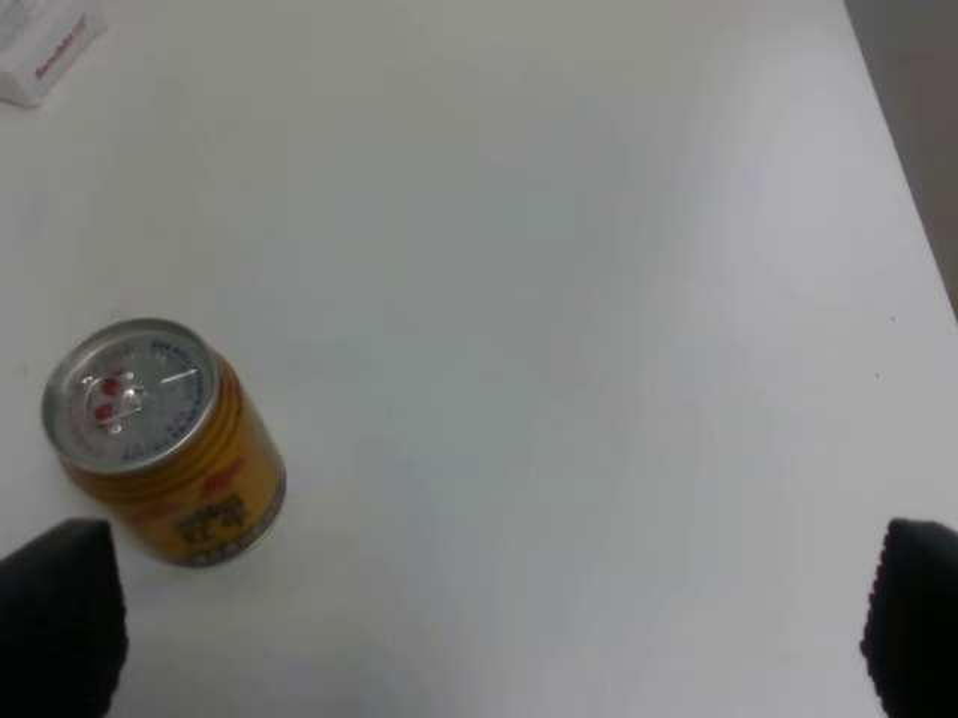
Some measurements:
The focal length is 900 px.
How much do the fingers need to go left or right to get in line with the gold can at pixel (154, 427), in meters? About 0.107 meters left.
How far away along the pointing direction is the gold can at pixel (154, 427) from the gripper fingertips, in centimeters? Estimated 16.2 centimeters.
